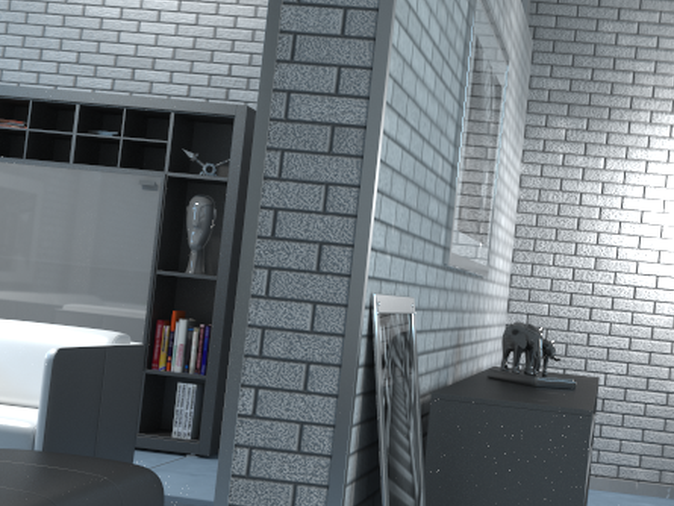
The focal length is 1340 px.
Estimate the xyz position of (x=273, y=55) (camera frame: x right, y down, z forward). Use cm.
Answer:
(-15, -48, 329)

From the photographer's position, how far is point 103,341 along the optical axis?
18.7ft

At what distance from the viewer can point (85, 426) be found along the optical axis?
5351 millimetres

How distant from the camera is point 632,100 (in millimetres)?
7528

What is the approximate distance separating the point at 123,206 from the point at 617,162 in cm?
277

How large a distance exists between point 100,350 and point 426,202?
6.13ft

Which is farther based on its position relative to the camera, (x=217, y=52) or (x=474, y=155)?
(x=217, y=52)

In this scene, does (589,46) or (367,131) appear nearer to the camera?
(367,131)

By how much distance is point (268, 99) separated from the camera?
3.28 metres

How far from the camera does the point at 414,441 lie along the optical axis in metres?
3.83

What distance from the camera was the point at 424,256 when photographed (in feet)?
13.8

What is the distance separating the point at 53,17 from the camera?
8255mm

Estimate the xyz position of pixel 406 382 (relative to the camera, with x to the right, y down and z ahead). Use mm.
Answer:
(197, 363, 3776)

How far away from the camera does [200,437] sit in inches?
289

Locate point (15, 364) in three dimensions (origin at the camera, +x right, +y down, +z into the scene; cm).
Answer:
(-133, 46, 573)

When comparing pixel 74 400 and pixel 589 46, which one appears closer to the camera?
pixel 74 400

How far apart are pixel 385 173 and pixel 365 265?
285mm

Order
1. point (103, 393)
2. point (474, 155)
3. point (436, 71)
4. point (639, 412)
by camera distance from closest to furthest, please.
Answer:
point (436, 71) → point (474, 155) → point (103, 393) → point (639, 412)

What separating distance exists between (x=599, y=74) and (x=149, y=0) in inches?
107

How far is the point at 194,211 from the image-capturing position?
7491 millimetres

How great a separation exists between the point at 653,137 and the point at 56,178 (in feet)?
11.0

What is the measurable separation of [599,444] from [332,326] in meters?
4.59

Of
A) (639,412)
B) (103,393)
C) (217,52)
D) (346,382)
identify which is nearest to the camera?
(346,382)
